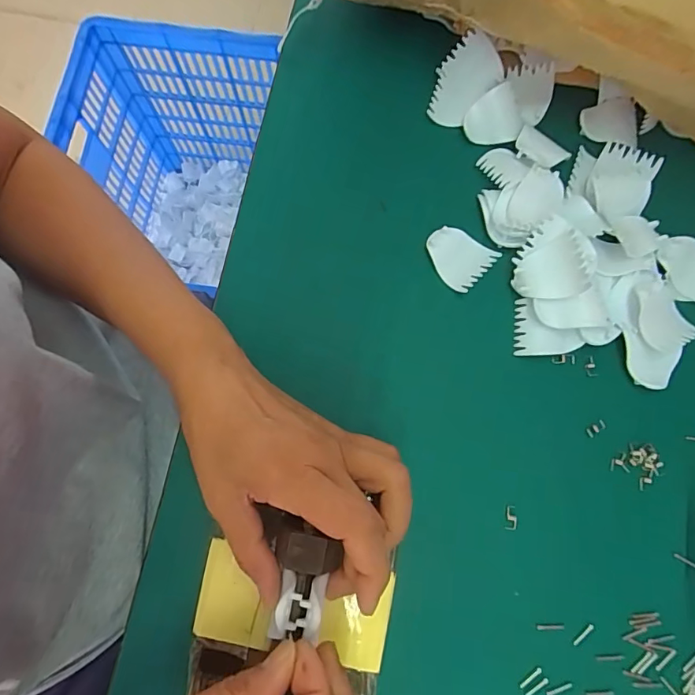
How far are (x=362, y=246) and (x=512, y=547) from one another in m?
0.221

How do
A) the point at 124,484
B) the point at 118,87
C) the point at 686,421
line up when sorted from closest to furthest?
the point at 686,421 < the point at 124,484 < the point at 118,87

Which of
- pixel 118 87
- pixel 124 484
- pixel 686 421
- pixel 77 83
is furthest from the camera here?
pixel 118 87

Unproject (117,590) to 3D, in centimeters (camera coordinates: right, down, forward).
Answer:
(-16.7, 17.6, 34.5)

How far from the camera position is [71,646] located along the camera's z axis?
1.082ft

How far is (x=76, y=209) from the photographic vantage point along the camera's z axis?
0.299m

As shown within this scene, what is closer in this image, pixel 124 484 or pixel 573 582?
pixel 573 582

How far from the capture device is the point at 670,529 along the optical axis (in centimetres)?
29.2

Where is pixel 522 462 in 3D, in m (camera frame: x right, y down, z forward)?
(0.113, 0.075, 0.308)

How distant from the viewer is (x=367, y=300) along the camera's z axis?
1.105ft

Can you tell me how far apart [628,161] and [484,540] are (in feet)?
0.931

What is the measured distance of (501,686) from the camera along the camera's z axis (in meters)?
0.271

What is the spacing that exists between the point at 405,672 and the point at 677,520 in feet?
0.620

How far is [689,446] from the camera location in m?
0.303

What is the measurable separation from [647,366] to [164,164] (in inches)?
42.82

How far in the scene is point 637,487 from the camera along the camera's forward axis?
0.297 m

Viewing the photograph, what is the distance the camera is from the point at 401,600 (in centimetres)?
29.6

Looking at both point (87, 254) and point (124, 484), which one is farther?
point (124, 484)

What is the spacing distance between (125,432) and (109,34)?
2.487ft

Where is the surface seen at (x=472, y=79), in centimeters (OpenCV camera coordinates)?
(9.3, -19.9, 35.4)

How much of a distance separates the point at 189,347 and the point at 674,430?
1.001 feet

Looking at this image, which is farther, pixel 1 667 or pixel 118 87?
pixel 118 87

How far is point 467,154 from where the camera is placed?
0.354 m
